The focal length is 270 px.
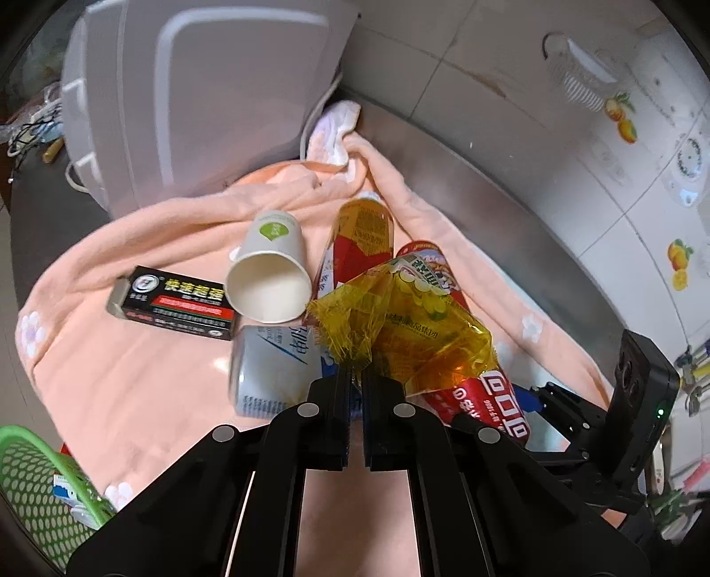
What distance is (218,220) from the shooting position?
0.775 feet

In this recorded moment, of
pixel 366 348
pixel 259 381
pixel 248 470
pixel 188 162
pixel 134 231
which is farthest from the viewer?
pixel 188 162

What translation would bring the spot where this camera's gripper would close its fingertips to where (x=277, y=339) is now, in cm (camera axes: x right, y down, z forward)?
(-5.4, 0.1, 4.4)

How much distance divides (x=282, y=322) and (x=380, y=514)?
19.0 cm

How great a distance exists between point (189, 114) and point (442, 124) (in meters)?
0.315

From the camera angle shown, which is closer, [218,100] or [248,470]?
[248,470]

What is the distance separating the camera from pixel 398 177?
33.5 cm

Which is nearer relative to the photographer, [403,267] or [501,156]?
[403,267]

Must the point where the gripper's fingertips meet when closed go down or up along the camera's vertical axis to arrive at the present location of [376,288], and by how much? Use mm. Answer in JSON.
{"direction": "up", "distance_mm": 34}

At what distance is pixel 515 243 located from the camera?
1.124 ft

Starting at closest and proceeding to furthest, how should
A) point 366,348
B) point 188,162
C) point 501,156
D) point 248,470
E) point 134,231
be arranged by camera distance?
1. point 248,470
2. point 366,348
3. point 134,231
4. point 188,162
5. point 501,156

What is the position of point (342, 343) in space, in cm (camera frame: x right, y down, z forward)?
(-0.7, 2.6, 12.4)

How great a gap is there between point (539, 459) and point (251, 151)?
0.386 meters

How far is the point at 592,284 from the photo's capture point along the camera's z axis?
0.299 meters

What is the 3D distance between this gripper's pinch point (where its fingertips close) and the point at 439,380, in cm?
4.5

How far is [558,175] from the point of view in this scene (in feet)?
0.882

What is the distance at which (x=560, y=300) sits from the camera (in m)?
0.346

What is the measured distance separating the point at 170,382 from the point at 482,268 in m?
0.382

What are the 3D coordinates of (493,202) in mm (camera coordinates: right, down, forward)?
(184, -114, 327)

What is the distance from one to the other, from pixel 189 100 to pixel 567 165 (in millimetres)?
424

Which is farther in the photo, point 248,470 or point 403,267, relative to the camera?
point 403,267

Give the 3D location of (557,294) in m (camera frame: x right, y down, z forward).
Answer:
(0.311, 0.013, 0.344)

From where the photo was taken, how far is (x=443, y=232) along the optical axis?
0.353 meters

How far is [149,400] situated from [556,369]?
49.7cm

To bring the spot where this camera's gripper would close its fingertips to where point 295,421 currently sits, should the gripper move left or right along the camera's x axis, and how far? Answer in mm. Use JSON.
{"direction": "left", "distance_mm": 18}

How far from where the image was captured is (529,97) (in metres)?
0.231

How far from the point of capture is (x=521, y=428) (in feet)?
0.504
